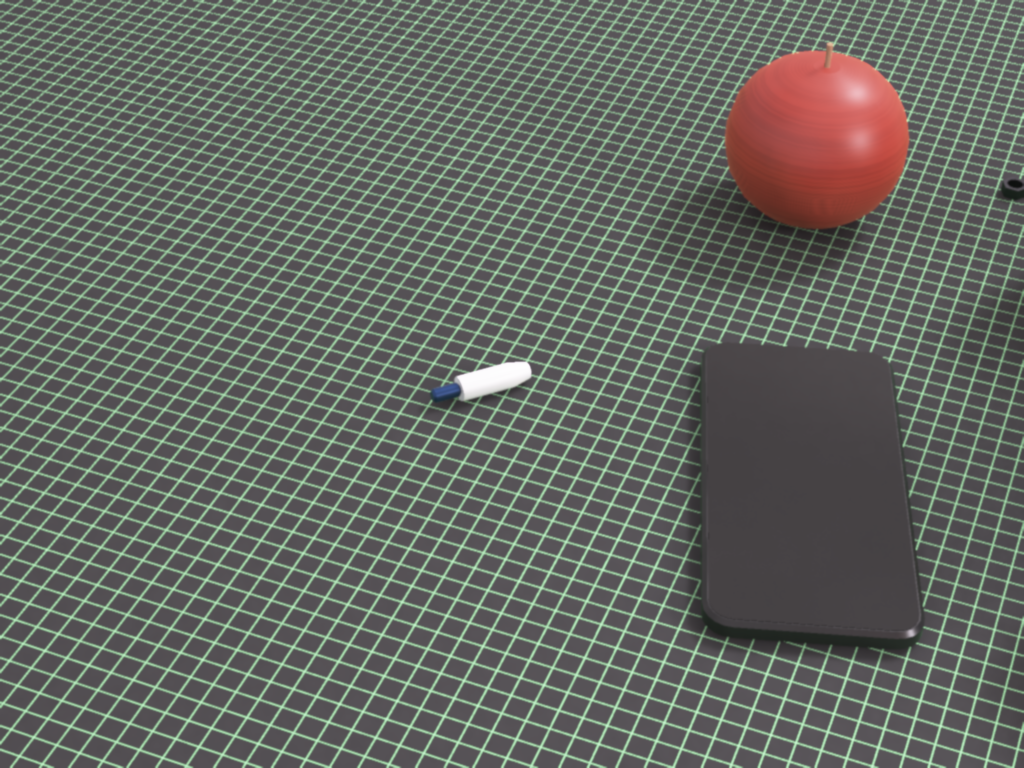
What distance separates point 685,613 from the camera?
2.114 ft

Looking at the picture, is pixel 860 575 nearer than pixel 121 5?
Yes

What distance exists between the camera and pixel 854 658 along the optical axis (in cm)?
63.1

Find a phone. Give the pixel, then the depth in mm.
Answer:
(805, 499), 677 mm

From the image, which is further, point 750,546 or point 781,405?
point 781,405

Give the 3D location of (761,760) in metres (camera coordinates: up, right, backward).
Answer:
(-0.115, 0.076, -0.597)

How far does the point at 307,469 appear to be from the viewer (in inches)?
27.34

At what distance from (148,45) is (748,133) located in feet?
1.004

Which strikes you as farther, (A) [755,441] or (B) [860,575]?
(A) [755,441]

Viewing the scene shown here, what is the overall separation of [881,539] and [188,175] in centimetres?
34.8

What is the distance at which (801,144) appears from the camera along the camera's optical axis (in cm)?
77.4

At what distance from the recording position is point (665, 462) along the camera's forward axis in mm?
702

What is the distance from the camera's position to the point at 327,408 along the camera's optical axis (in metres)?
0.721

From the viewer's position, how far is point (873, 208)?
2.638ft

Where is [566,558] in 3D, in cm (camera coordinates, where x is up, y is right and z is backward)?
(-5.9, 1.9, -66.3)

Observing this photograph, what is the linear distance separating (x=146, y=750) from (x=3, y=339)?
0.713ft

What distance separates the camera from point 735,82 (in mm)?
912

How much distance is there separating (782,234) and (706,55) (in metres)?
0.150
